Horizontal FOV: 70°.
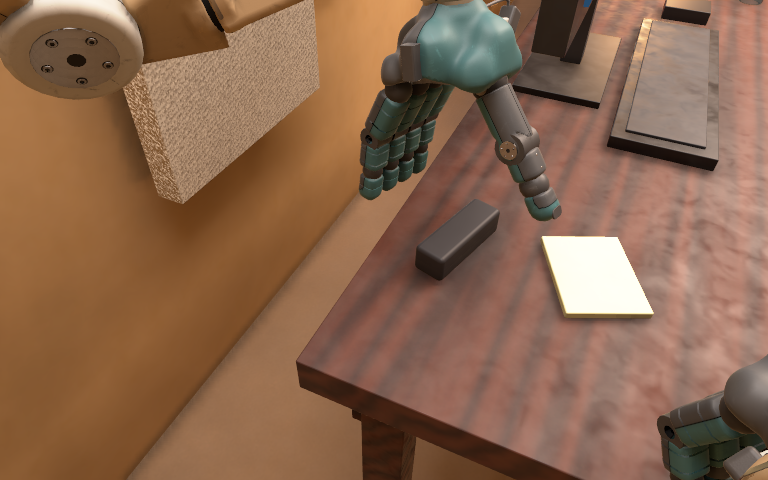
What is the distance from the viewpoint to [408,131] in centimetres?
60.5

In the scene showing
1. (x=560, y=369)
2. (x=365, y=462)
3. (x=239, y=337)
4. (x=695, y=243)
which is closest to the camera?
(x=560, y=369)

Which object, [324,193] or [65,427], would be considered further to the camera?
[324,193]

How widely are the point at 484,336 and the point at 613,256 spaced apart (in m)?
0.213

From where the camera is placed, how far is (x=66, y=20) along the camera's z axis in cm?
38.5

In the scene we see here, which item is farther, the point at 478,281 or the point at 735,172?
the point at 735,172

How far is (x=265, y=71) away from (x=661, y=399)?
2.956ft

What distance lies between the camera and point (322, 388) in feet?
1.917

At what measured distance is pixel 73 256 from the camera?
3.003 feet

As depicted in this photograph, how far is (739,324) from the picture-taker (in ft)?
2.027

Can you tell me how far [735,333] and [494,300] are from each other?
0.875 feet

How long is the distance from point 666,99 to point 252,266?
104.4 cm

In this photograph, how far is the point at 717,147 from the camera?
0.849m

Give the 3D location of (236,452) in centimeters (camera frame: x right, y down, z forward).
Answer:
(-34.7, 50.1, 128.3)

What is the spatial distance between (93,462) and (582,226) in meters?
1.054

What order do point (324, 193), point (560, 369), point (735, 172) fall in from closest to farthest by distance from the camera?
point (560, 369), point (735, 172), point (324, 193)

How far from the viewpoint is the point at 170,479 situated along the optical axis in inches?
48.59

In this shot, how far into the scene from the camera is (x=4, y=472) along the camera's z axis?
0.916m

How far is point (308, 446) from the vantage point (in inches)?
51.06

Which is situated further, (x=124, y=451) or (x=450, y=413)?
(x=124, y=451)

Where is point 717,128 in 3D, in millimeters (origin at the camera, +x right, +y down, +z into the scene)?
(546, -183, 892)

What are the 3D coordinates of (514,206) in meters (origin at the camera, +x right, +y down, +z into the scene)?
(0.184, -0.047, 0.769)

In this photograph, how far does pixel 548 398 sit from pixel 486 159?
0.421m
